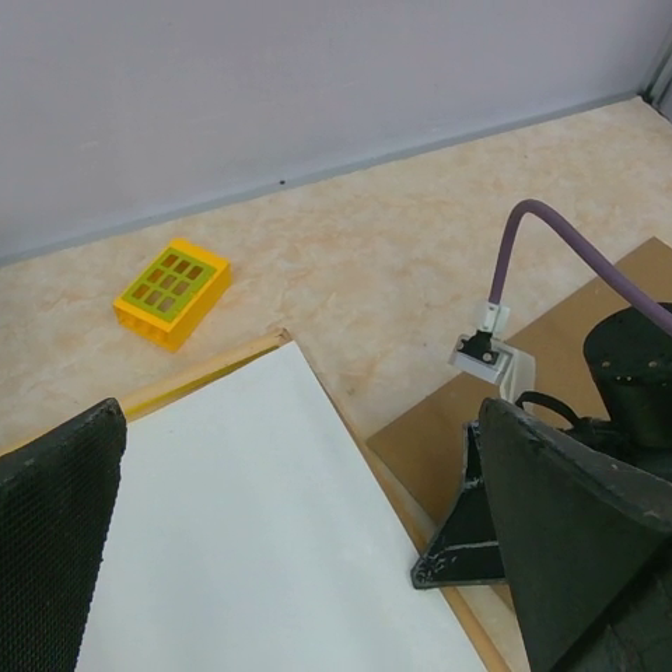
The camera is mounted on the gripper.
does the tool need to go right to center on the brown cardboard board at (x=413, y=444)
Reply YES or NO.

YES.

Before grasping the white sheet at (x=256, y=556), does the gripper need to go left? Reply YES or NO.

YES.

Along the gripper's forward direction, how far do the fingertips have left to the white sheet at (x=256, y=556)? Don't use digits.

Eight centimetres.

